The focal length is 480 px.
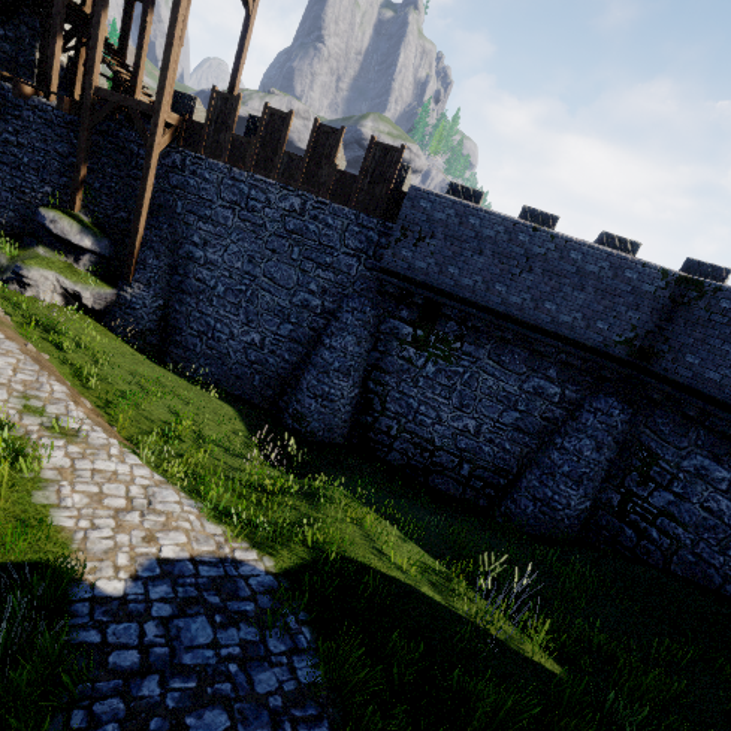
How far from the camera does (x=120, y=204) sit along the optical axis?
18.3 meters

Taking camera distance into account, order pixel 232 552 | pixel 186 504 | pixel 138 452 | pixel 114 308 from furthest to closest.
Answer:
pixel 114 308
pixel 138 452
pixel 186 504
pixel 232 552

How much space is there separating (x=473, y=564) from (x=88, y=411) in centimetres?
856

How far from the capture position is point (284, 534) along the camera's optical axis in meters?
7.96

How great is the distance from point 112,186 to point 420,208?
11907 millimetres

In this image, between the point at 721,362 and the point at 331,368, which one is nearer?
the point at 721,362

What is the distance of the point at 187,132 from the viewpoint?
1731 centimetres

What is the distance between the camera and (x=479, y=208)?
14869mm

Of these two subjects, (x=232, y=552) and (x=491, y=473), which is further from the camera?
(x=491, y=473)

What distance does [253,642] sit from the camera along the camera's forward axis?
5519 millimetres

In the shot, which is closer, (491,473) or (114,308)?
(491,473)

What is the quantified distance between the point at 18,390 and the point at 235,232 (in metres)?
10.5

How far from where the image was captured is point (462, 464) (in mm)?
16720

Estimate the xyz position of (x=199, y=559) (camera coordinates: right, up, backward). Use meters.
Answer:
(-2.38, -2.78, -6.46)

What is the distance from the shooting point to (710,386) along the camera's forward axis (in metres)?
12.9

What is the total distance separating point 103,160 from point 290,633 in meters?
18.8

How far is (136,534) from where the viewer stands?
6410 millimetres

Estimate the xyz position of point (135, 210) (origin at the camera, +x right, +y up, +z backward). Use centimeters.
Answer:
(-834, 558, -1705)

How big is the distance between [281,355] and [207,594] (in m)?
12.5

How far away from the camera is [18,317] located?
1345 cm

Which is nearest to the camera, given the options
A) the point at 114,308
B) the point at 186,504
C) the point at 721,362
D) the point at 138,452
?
the point at 186,504

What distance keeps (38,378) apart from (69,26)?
21.7m

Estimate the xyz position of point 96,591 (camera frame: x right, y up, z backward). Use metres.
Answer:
(-3.23, -2.70, -5.29)
